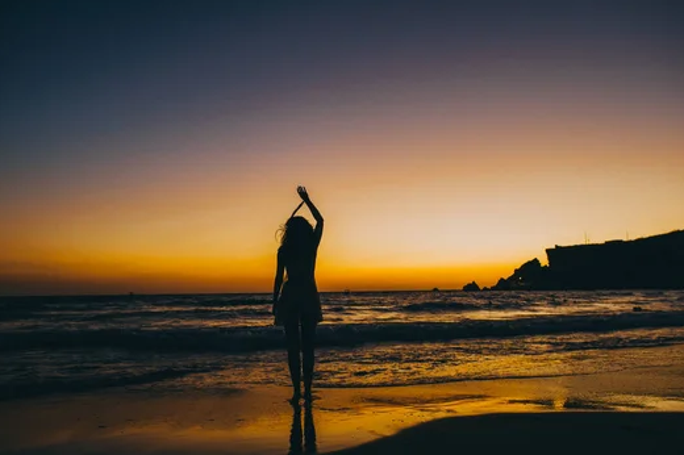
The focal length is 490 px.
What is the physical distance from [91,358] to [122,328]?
9.17 metres

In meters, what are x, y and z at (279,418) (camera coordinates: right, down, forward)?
(-0.68, 2.10, 5.31)

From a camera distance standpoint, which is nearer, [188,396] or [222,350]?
[188,396]

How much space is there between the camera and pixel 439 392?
6852 mm

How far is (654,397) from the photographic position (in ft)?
20.0

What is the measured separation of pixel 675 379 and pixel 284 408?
597cm

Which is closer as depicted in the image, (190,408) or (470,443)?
(470,443)

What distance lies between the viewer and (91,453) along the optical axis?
13.5 ft

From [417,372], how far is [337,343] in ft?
20.6

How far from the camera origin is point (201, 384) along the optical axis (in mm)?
7765

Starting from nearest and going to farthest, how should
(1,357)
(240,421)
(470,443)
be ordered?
(470,443) < (240,421) < (1,357)

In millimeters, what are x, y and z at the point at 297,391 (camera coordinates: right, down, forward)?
(-554, 2065, 6114)

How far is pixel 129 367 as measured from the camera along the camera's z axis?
32.2 feet

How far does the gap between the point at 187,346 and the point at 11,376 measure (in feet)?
19.7

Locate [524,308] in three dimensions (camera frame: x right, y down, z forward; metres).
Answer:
(12.51, 5.60, 33.73)

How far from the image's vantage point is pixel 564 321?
2036 centimetres

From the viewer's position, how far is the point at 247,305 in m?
39.6

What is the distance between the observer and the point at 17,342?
14426 mm

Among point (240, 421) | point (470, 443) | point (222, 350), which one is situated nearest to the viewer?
point (470, 443)

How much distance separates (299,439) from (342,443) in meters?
0.43

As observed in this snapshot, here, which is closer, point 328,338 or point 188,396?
point 188,396

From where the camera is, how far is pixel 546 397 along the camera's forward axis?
20.5 ft

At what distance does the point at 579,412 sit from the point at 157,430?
436 cm
